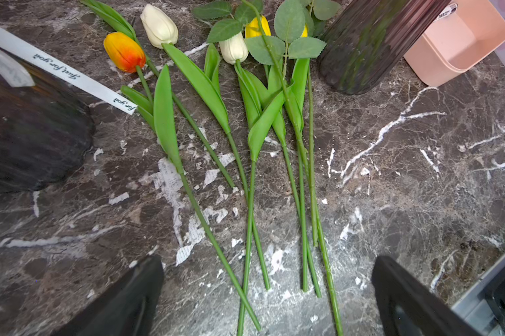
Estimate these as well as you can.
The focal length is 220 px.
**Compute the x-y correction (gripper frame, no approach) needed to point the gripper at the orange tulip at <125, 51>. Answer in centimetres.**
Left: 15.4 cm, then up: 6.0 cm

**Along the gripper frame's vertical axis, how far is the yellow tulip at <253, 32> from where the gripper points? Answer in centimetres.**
Up: 7.6 cm

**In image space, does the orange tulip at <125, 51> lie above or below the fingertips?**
Above

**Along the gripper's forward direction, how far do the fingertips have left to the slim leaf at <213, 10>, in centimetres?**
About 27.3 cm

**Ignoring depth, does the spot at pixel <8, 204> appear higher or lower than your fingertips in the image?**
Higher

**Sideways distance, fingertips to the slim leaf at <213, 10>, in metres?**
Left: 0.070 m

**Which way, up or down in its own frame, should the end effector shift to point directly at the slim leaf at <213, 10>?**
Up

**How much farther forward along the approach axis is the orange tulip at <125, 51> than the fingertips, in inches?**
About 7.7 in

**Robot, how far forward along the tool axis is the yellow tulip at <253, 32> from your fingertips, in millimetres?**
About 252 mm

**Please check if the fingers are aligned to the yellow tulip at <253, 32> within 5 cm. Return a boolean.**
False

